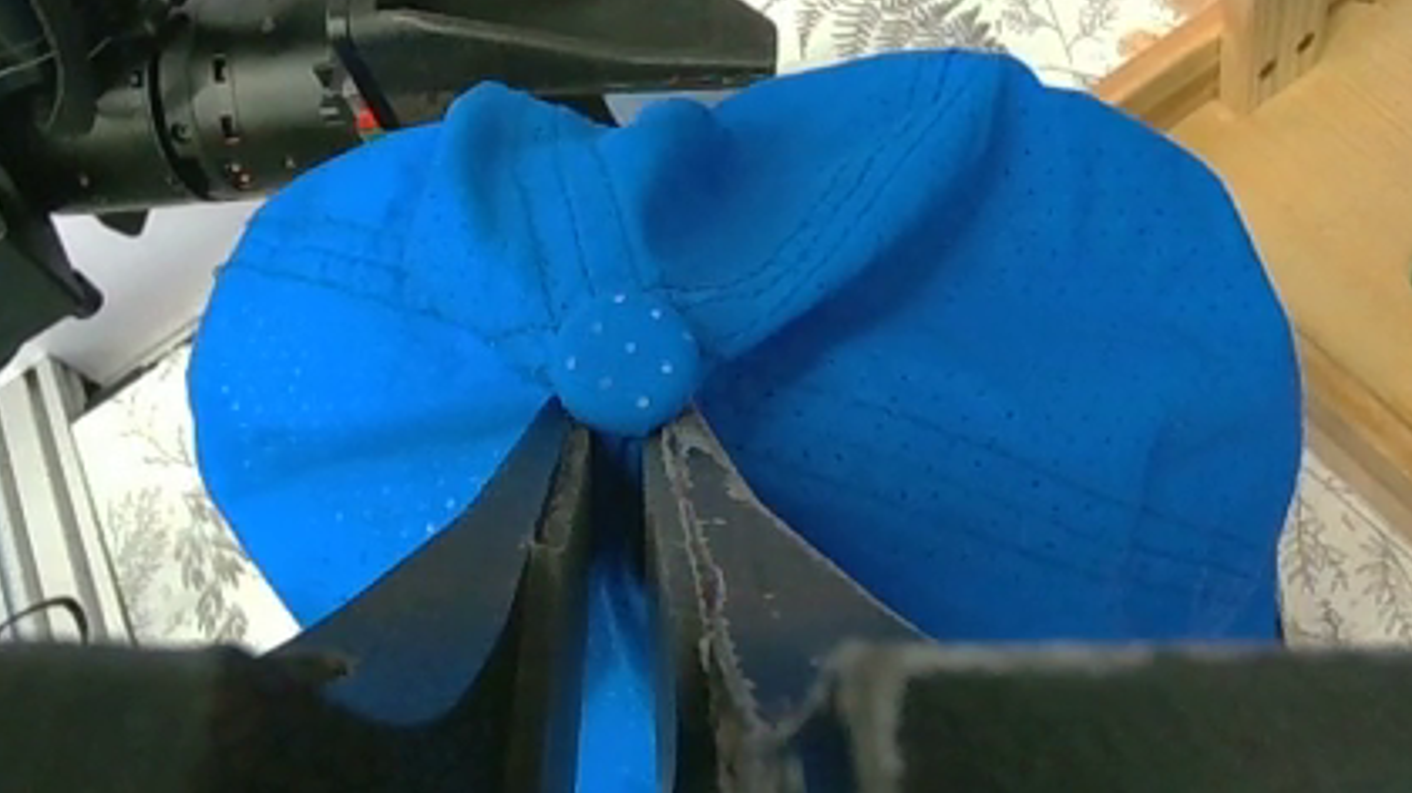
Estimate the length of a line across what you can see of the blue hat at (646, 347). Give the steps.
Real size ≈ 14.9 cm
Endpoints: (196, 347), (1292, 347)
Size in the image = 1292 - 196 = 1096 px
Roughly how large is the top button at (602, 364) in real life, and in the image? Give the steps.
Real size ≈ 1.6 cm
Endpoints: (549, 364), (700, 364)
Size in the image = 700 - 549 = 151 px
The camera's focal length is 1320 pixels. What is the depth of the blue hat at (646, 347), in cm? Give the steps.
Depth = focal length · real size / size in the image = 1320 · 14.9 / 1096 = 17.9 cm
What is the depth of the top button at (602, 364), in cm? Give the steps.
Depth = focal length · real size / size in the image = 1320 · 1.6 / 151 = 14.0 cm
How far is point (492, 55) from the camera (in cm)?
26.1
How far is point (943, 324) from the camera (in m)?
0.17
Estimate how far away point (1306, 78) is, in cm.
61.7
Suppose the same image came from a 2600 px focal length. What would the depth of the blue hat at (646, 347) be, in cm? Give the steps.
Depth = focal length · real size / size in the image = 2600 · 14.9 / 1096 = 35.3 cm
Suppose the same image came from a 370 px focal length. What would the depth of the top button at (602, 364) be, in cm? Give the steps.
Depth = focal length · real size / size in the image = 370 · 1.6 / 151 = 3.9 cm
